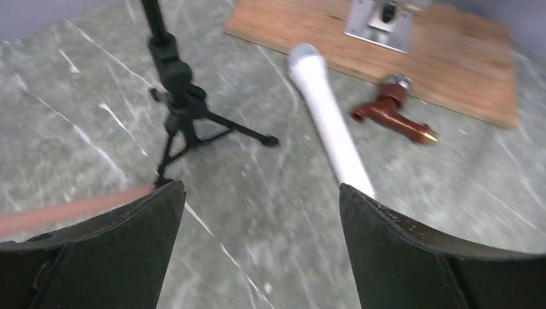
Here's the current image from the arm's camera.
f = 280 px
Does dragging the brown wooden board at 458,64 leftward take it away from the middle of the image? no
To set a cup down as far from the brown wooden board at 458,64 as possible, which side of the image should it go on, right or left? left
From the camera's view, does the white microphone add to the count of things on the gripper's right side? yes
